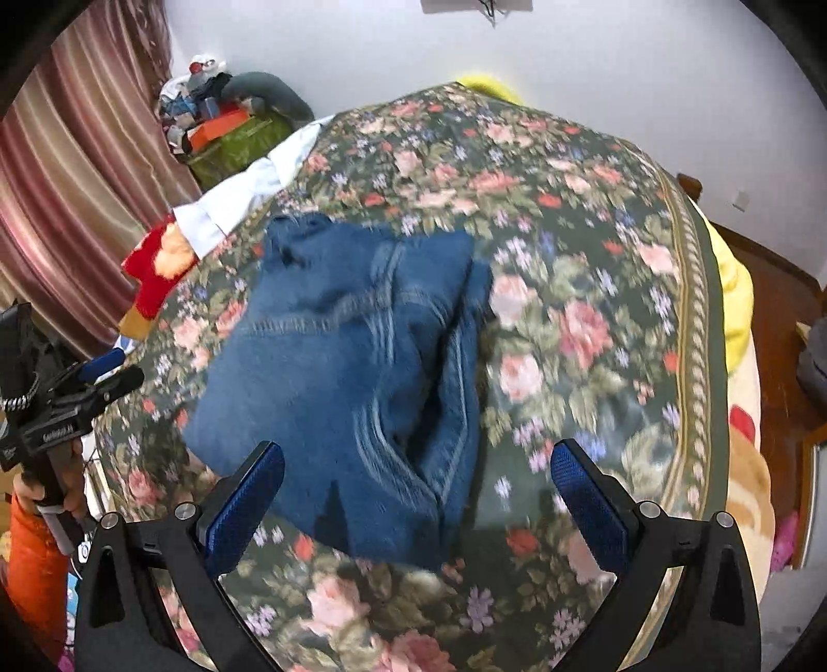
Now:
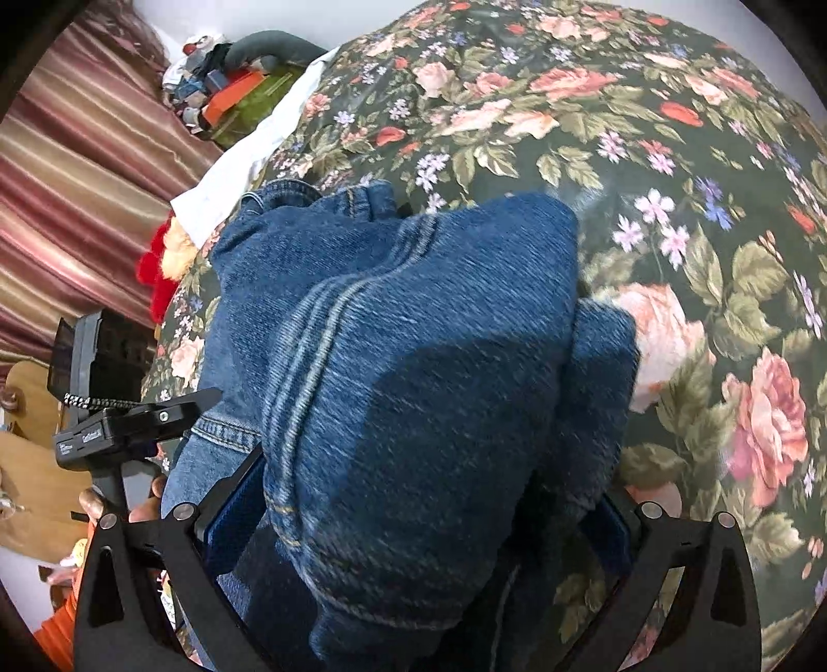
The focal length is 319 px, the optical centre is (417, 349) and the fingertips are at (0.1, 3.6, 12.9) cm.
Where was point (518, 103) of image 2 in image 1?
[460, 193]
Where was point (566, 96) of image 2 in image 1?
[486, 192]
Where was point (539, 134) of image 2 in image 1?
[468, 213]
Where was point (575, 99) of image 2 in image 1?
[490, 193]
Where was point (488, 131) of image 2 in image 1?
[442, 208]
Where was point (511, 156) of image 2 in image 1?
[453, 222]
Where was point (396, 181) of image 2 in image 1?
[388, 228]
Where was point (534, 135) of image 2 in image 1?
[465, 213]
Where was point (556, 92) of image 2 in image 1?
[482, 189]
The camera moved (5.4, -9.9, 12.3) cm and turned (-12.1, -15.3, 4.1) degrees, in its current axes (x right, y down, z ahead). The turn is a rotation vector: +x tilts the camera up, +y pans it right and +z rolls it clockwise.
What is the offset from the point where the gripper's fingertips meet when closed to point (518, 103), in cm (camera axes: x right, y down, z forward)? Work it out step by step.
In image 1: (460, 193)
Lens distortion: too large to triangulate
Depth by eye: about 14.4 cm
Right of the camera: about 6.2 cm
Down from the camera: about -15.0 cm
Offset = (right, down, depth) - fingertips = (6.2, -15.0, 14.4) - (0.1, 3.6, 12.9) = (6.1, -18.6, 1.5) cm
If I closed now, would that point be between the fingertips? no
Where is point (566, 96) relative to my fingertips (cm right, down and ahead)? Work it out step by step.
In image 1: (486, 192)
Lens distortion: too large to triangulate
Depth by eye: about 12.7 cm
Right of the camera: about 8.8 cm
Down from the camera: about -14.8 cm
Offset = (right, down, depth) - fingertips = (8.8, -14.8, 12.7) - (0.1, 3.6, 12.9) = (8.7, -18.4, -0.2) cm
If I closed now, would that point be between the fingertips? no
